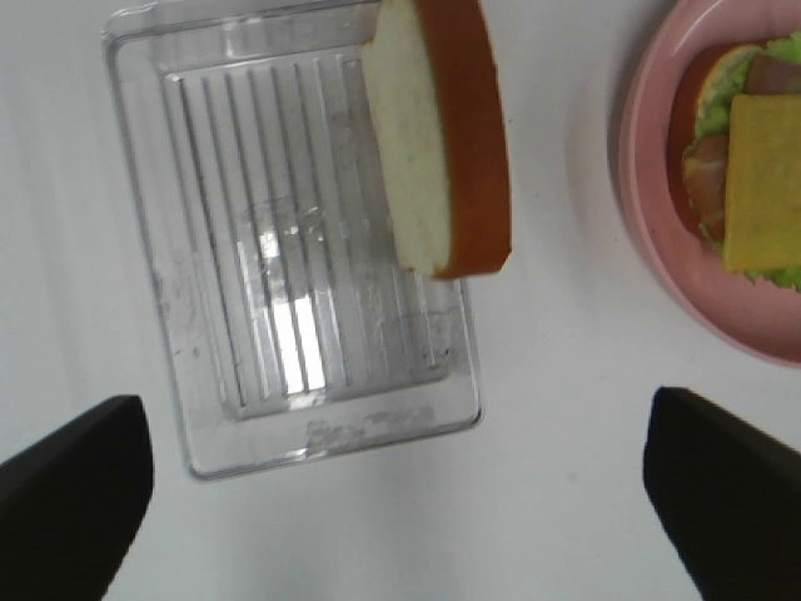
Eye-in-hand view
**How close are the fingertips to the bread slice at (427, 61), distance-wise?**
roughly 115 millimeters

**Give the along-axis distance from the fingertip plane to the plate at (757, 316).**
roughly 191 millimeters

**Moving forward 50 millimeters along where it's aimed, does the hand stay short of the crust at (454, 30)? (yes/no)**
yes

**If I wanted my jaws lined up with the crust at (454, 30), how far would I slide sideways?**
18 millimeters to the right

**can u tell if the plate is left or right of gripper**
right

